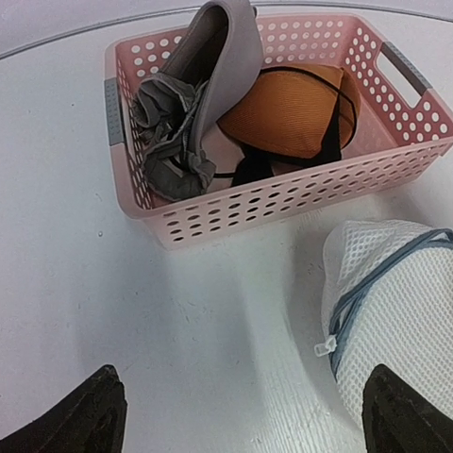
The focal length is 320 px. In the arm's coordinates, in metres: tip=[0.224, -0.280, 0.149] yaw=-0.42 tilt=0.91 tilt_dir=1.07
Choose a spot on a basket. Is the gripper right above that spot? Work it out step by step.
Basket: pixel (401, 137)
Where the gripper would land: (227, 377)
Offset right in the image: about 0.182 m
Offset up in the image: about 0.229 m
Image right, in the arm's axes = (cos(yaw), sin(yaw)) = (cos(-0.42), sin(-0.42)) = (0.913, -0.408)
Image up, in the arm's axes = (-sin(yaw), cos(yaw)) = (0.408, 0.913)
Move = offset right * image right + offset up * image up = 0.182 * (0.913, -0.408) + 0.229 * (0.408, 0.913) = (0.260, 0.135) m
Goal = tip + move = (0.224, -0.280) + (0.260, 0.135) = (0.484, -0.145) m
Distance to move = sqrt(0.260^2 + 0.135^2) = 0.293 m
Lined up (within 0.02 m)? 0.293 >= 0.02, so no
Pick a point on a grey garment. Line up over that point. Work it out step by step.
Grey garment: pixel (166, 104)
Where the gripper would land: (227, 377)
Offset right in the image: about -0.061 m
Offset up in the image: about 0.217 m
Image right, in the arm's axes = (cos(yaw), sin(yaw)) = (cos(-0.42), sin(-0.42)) = (0.913, -0.408)
Image up, in the arm's axes = (-sin(yaw), cos(yaw)) = (0.408, 0.913)
Move = offset right * image right + offset up * image up = -0.061 * (0.913, -0.408) + 0.217 * (0.408, 0.913) = (0.033, 0.223) m
Goal = tip + move = (0.224, -0.280) + (0.033, 0.223) = (0.257, -0.057) m
Distance to move = sqrt(0.033^2 + 0.223^2) = 0.225 m
Lined up before moving (within 0.02 m)? 0.225 >= 0.02, so no
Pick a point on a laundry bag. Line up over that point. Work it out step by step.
Laundry bag: pixel (403, 283)
Where the gripper would land: (227, 377)
Offset right in the image: about 0.111 m
Offset up in the image: about 0.055 m
Image right, in the arm's axes = (cos(yaw), sin(yaw)) = (cos(-0.42), sin(-0.42)) = (0.913, -0.408)
Image up, in the arm's axes = (-sin(yaw), cos(yaw)) = (0.408, 0.913)
Move = offset right * image right + offset up * image up = 0.111 * (0.913, -0.408) + 0.055 * (0.408, 0.913) = (0.124, 0.005) m
Goal = tip + move = (0.224, -0.280) + (0.124, 0.005) = (0.348, -0.275) m
Distance to move = sqrt(0.124^2 + 0.005^2) = 0.124 m
Lined up before moving (within 0.02 m)? 0.124 >= 0.02, so no
